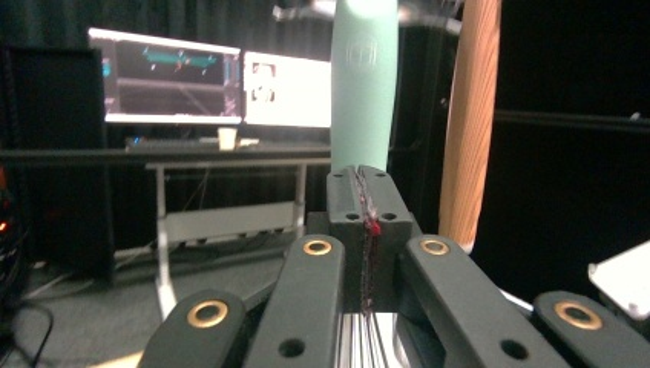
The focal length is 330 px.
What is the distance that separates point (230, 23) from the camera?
6.167 ft

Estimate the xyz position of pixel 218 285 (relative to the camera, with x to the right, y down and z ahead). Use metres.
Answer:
(-0.553, 0.526, 1.723)

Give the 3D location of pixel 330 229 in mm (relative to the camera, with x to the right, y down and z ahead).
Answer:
(1, 11, 83)

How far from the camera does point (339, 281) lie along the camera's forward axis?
0.064 meters

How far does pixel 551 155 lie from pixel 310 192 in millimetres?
1320

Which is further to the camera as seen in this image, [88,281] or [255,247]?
[255,247]

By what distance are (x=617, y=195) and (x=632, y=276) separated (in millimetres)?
987

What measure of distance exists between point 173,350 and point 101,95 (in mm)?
1538

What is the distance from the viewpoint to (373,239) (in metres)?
0.081

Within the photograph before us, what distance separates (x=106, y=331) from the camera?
1.350m

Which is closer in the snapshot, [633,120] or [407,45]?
[633,120]

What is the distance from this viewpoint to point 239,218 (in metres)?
1.764

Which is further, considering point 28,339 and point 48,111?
point 48,111

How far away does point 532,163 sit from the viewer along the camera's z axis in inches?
48.07

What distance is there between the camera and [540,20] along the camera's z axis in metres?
1.160

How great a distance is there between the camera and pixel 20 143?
1.464 meters
